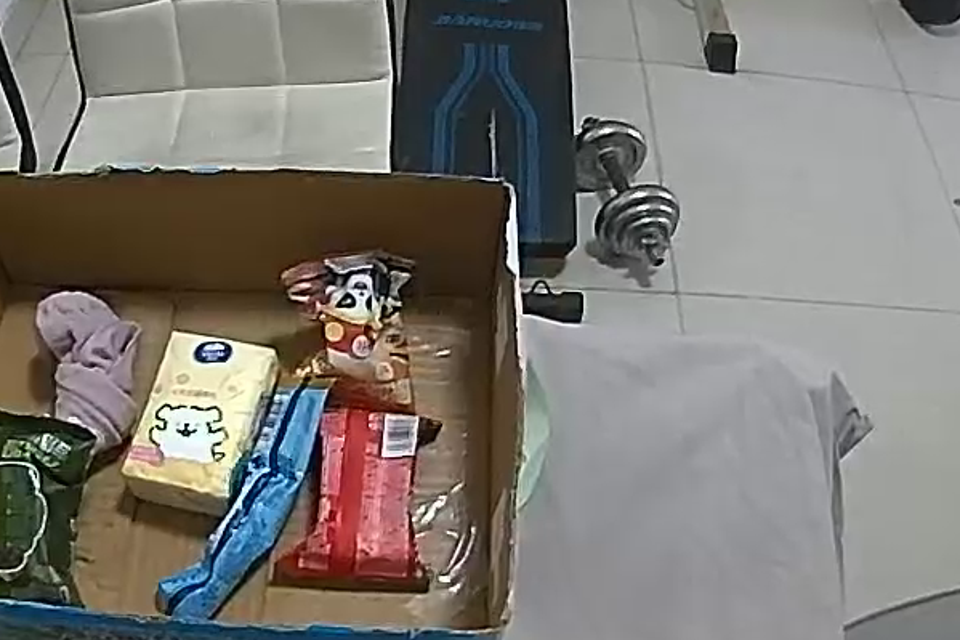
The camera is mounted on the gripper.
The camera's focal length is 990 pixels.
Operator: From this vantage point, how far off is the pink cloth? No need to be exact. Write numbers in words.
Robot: fifty-five centimetres
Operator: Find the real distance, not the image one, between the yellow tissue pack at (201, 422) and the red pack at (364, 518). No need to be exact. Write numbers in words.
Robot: ten centimetres
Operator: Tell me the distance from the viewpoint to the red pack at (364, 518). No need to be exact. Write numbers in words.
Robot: fifty-one centimetres
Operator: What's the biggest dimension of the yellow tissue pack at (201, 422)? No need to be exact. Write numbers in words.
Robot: ten centimetres
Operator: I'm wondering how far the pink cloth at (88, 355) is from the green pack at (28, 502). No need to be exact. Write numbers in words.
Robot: ten centimetres
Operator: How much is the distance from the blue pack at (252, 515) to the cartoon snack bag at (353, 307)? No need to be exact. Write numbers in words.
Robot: thirteen centimetres
